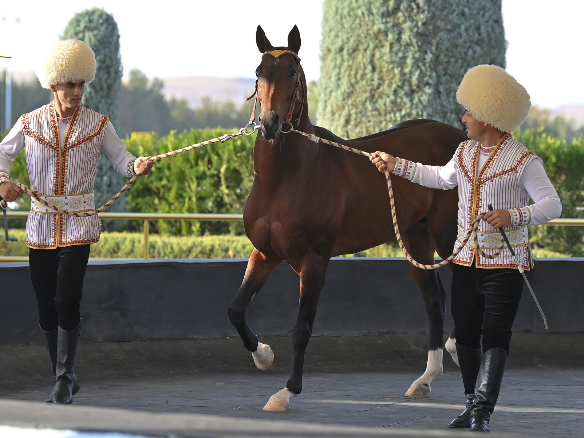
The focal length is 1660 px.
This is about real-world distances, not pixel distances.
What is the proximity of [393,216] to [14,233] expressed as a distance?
17.5 meters

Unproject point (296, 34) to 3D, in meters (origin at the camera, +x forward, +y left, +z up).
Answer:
(9.49, -0.03, 1.06)

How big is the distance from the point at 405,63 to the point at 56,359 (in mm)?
14442

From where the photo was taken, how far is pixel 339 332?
12652 mm

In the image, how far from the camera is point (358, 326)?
1272 cm

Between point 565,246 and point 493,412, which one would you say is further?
point 565,246

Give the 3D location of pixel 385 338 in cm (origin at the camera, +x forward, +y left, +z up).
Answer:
(1273, -72, -92)

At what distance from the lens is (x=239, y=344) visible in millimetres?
12200

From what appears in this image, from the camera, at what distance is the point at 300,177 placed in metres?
9.56

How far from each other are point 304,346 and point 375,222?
1.33 metres

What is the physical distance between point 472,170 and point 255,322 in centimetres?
471

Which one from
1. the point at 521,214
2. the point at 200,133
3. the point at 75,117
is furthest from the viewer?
the point at 200,133

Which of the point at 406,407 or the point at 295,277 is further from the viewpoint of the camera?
the point at 295,277

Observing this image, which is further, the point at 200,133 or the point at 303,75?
the point at 200,133

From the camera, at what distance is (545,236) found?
23765 mm

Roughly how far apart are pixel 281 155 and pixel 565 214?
15.6 metres

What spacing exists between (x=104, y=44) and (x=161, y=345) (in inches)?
780

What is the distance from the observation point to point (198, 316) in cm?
1214

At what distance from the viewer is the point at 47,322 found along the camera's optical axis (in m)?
9.22

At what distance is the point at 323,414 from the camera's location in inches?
352

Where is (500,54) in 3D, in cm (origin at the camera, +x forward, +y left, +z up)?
(2396, -301, 237)

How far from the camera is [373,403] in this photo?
380 inches

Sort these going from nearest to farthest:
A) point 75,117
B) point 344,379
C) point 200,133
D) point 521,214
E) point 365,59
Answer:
1. point 521,214
2. point 75,117
3. point 344,379
4. point 365,59
5. point 200,133
